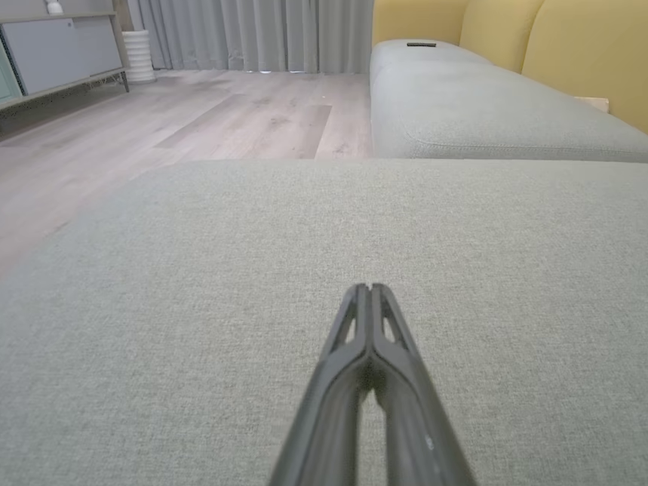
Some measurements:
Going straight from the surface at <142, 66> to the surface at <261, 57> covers 109 centimetres.
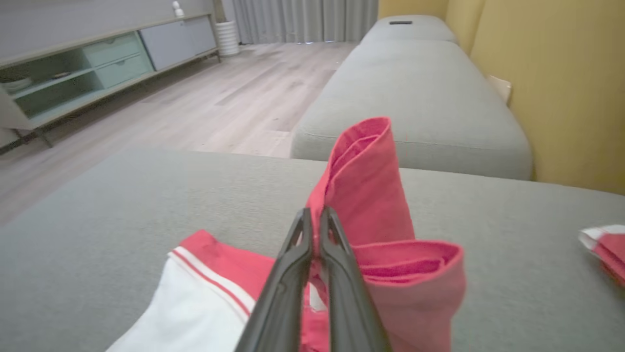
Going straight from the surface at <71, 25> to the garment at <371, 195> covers 269 centimetres.
